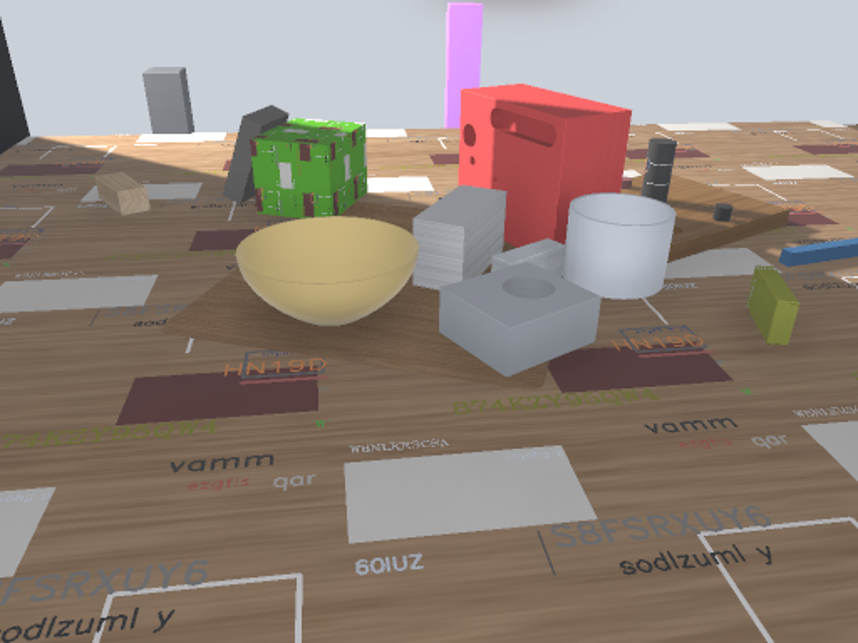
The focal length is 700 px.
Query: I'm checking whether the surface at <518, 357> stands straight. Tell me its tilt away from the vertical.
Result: 0°
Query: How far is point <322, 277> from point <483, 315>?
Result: 7.0 inches
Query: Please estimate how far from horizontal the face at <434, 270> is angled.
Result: 90°
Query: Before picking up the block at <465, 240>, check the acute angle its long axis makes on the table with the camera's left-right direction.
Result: 66°
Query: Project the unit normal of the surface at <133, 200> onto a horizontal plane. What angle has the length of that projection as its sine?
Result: 89°
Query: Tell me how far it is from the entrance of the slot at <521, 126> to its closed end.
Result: 0.4 inches
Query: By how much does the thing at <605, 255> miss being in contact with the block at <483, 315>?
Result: 2.3 inches
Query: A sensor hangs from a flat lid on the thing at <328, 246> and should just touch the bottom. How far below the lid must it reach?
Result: 2.0 inches
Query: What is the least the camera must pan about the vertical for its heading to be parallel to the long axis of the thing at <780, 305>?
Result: 9°
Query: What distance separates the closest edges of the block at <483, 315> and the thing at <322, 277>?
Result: 1.0 inches
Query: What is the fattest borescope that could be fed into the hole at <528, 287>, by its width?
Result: 1.6 inches
